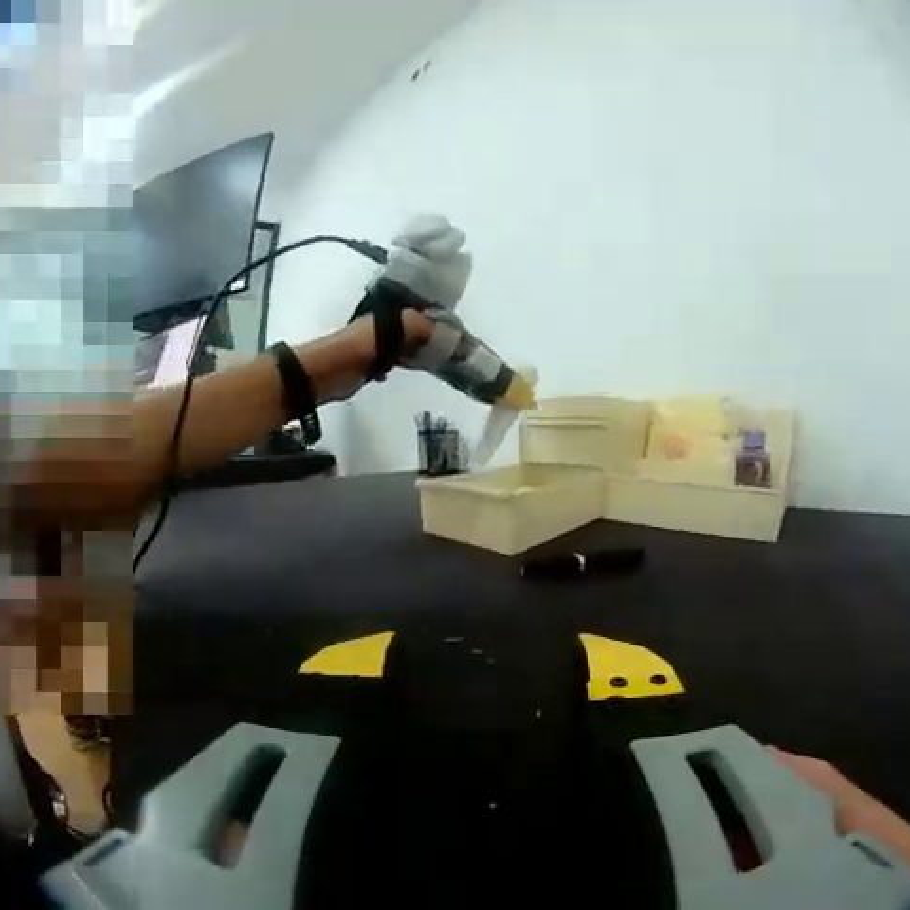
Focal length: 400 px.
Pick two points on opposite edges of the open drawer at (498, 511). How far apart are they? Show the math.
Actual size ≈ 21.7 cm
Edge pixels: (421, 523), (605, 496)
Size in pixels = √((605 − 421)² + (523 − 496)²) = 186 px
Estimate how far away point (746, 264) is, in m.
0.476
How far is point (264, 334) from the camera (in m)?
2.248
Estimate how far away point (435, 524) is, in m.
0.414
